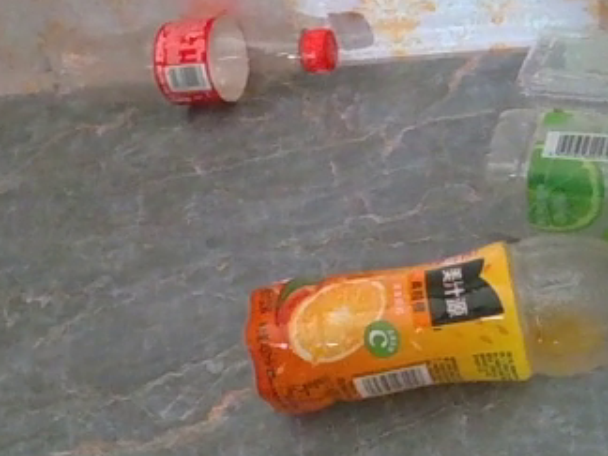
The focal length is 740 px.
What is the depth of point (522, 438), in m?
0.330
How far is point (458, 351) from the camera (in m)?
0.317
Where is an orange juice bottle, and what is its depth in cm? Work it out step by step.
Pixel: (550, 304)
Edges: (473, 252), (491, 379)
Size in pixels = √((491 − 473)² + (379 − 252)²) = 128 px
Actual size ≈ 5.6 cm
Depth = focal length × actual size / size in pixels = 740 × 5.6 / 128 = 32.4 cm
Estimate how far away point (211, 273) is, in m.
0.454
